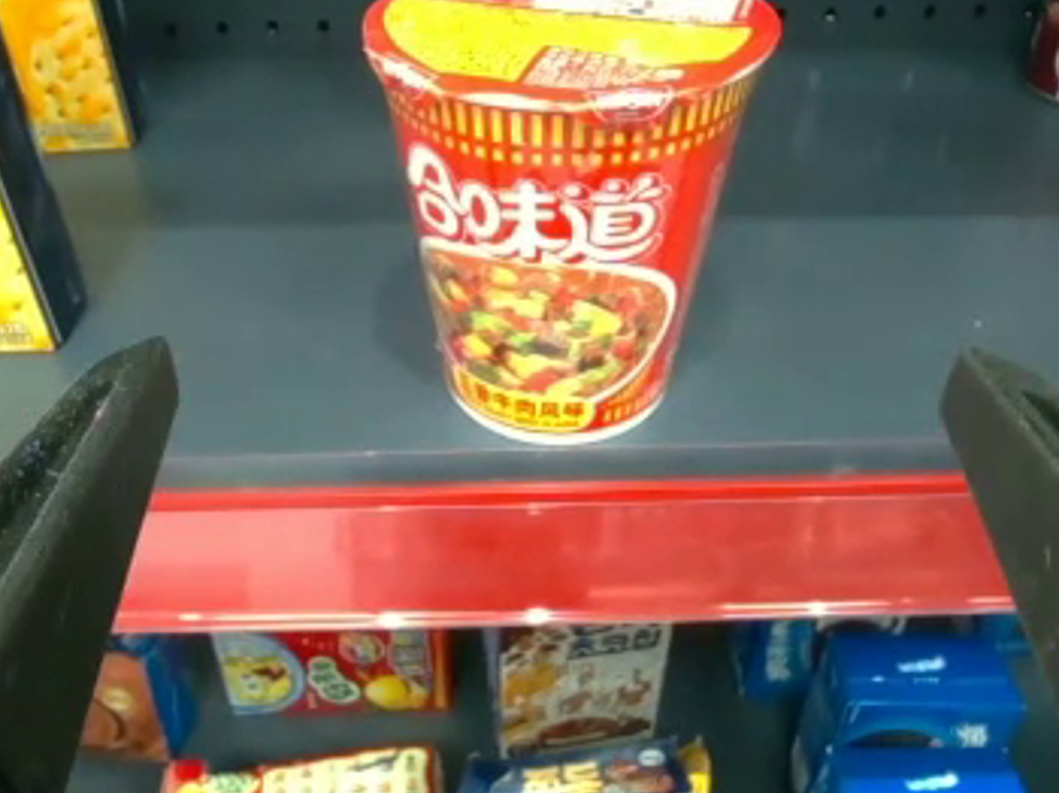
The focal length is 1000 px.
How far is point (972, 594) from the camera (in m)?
0.27
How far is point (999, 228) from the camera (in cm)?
33.2
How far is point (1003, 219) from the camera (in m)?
0.34
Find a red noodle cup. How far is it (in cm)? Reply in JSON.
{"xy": [564, 62], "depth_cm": 19.8}
